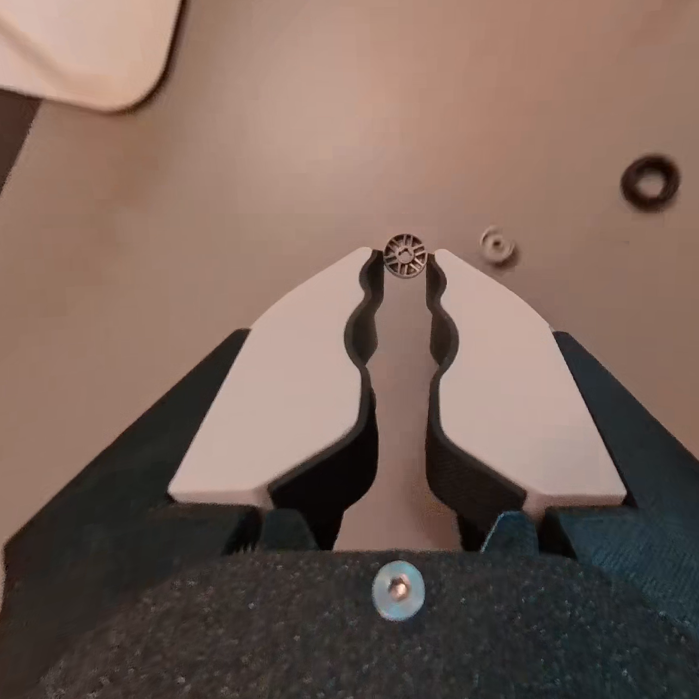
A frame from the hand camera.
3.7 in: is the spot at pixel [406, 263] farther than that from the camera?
yes

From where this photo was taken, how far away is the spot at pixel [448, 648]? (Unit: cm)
It's about 4.9 cm away.

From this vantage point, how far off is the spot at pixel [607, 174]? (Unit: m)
I'd say 0.168 m.

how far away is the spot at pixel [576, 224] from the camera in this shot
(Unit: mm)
174 mm from the camera.

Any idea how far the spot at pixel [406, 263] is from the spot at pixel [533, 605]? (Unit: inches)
I get 4.1 in.

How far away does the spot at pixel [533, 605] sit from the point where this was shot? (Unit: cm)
I'd estimate 5.0 cm.

